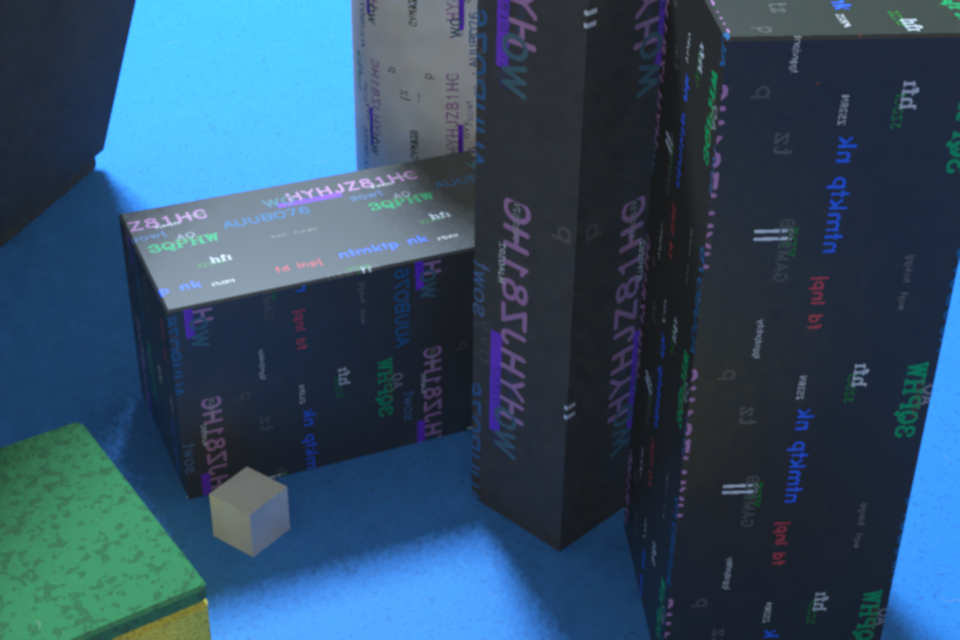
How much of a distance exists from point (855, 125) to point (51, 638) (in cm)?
24.7

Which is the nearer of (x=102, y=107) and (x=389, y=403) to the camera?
(x=389, y=403)

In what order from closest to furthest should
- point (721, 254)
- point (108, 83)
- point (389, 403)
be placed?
point (721, 254), point (389, 403), point (108, 83)

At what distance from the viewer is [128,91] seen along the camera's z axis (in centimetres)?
79.1

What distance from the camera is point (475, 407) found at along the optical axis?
0.497 m

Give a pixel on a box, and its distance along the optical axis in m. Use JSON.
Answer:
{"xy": [306, 319], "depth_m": 0.498}

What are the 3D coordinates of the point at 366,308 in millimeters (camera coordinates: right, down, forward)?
(-37, -4, 505)

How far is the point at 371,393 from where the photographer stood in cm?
52.4

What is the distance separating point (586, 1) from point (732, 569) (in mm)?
159

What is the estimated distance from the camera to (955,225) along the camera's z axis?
0.372 metres

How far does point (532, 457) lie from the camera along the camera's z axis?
486 millimetres

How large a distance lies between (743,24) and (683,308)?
3.20 inches

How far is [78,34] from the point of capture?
627 millimetres

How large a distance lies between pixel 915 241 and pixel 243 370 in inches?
8.75

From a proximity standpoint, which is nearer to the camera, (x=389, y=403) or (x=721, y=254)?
(x=721, y=254)

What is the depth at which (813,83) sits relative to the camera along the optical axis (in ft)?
1.146

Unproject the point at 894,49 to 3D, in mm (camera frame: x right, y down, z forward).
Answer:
(93, -61, 346)

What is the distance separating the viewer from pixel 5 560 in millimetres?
442
